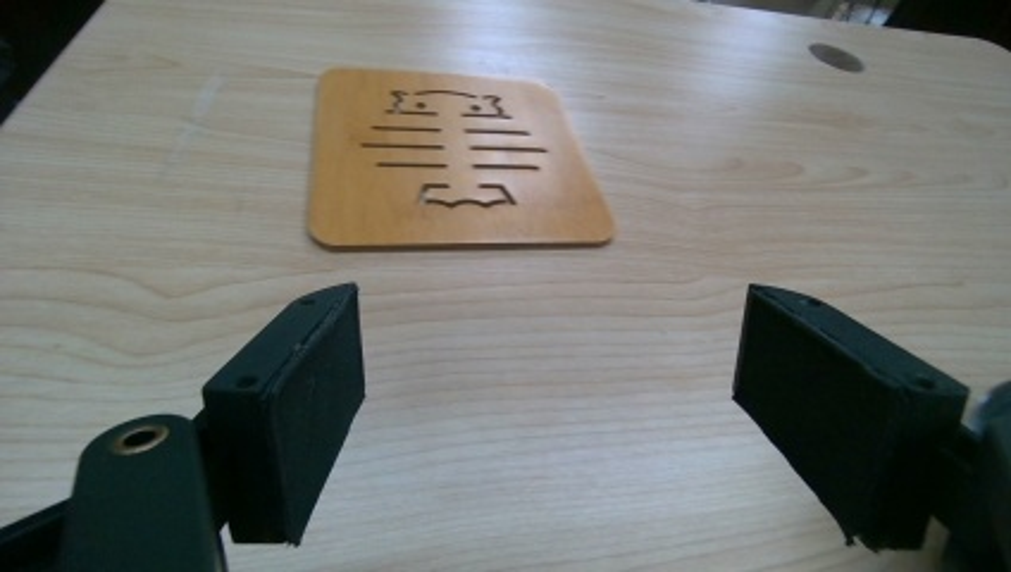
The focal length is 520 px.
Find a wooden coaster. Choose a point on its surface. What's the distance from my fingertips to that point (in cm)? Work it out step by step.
Where the fingertips would meet: pixel (549, 320), depth: about 11.4 cm
Wooden coaster: pixel (451, 168), depth: about 25.8 cm
Ahead = object depth - fingertip depth = 25.8 - 11.4 = 14.4 cm
Right of the fingertips: about -3.6 cm
Down from the fingertips: about -6.7 cm
Straight-line distance = sqrt(ahead^2 + right^2 + down^2) = sqrt(14.4^2 + (-3.6)^2 + (-6.7)^2) = 16.3 cm
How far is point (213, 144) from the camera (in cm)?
24.7
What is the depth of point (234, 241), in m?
0.211
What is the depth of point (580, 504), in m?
0.168
